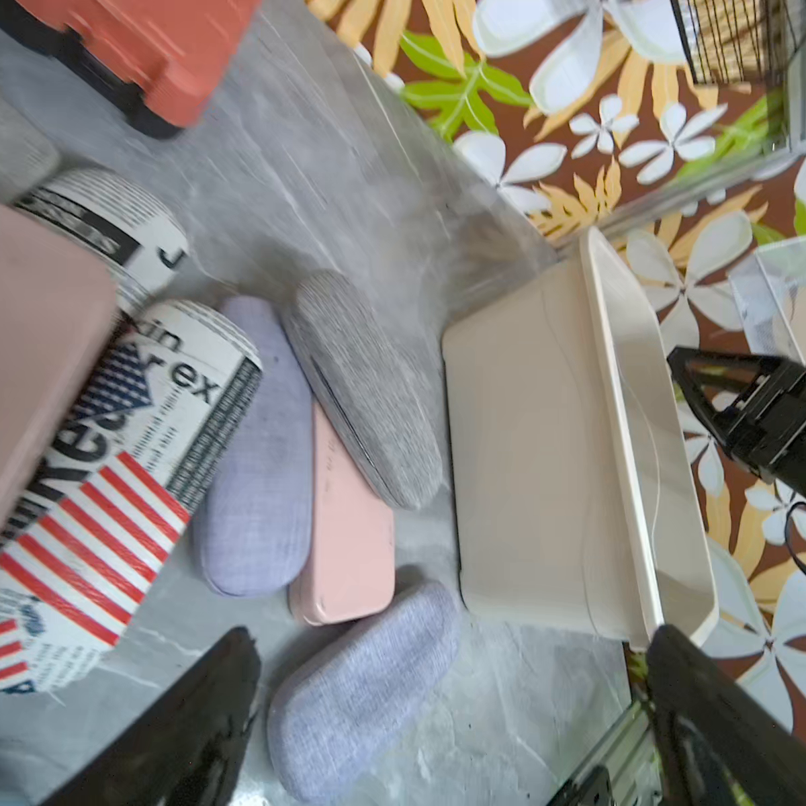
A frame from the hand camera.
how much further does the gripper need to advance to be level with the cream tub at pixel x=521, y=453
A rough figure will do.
26 centimeters
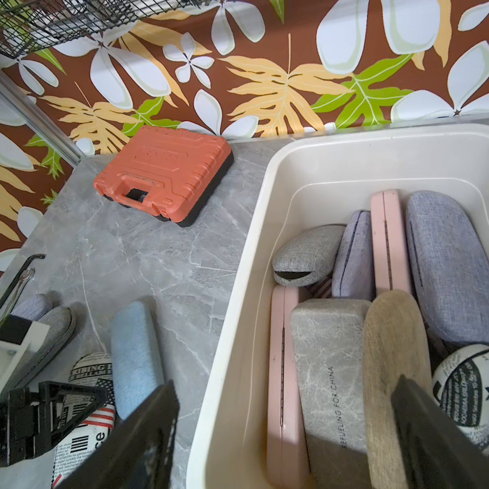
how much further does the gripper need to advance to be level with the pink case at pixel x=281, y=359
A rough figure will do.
12 centimeters
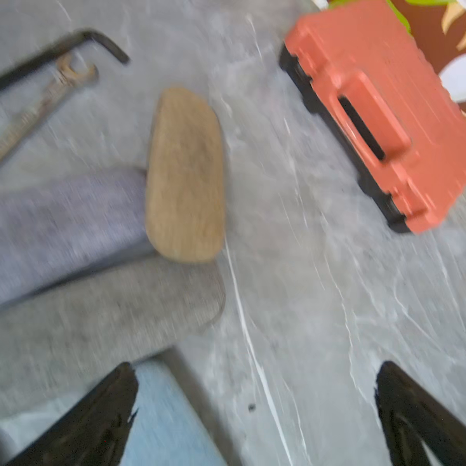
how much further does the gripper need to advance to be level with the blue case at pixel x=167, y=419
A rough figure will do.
4 centimeters
